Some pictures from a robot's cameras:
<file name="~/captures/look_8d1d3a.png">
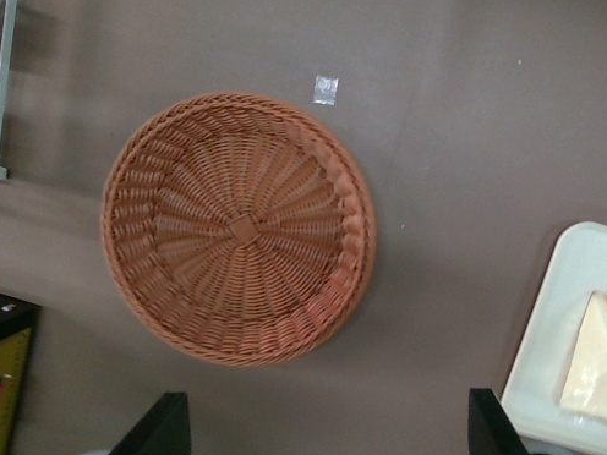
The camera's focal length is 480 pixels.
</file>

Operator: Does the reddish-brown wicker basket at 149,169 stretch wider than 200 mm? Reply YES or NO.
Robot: YES
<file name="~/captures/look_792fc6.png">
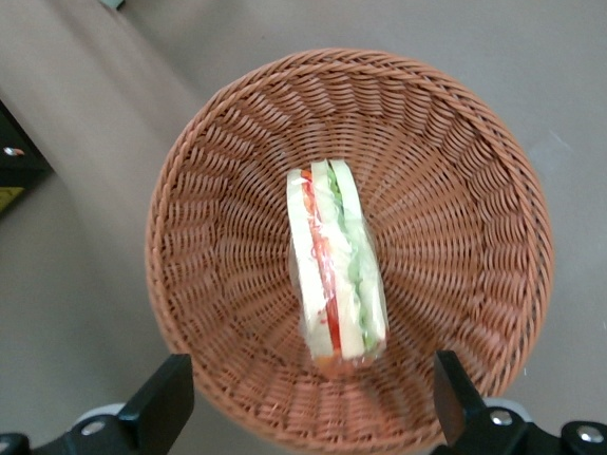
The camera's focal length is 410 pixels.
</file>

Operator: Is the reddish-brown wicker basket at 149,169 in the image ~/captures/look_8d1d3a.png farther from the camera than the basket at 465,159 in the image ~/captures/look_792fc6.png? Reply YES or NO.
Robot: YES
